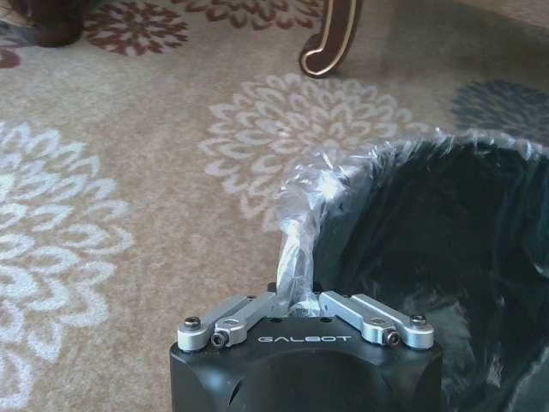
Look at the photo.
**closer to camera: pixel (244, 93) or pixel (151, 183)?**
Pixel (151, 183)

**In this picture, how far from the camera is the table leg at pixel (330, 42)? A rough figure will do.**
Approx. 672 mm

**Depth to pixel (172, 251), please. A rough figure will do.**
Approx. 457 mm

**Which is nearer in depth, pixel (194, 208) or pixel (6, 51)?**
Pixel (194, 208)

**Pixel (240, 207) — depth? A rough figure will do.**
Approx. 514 mm

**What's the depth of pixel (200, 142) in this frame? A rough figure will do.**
Approx. 578 mm

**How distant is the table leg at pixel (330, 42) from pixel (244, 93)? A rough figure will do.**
Approx. 201 mm

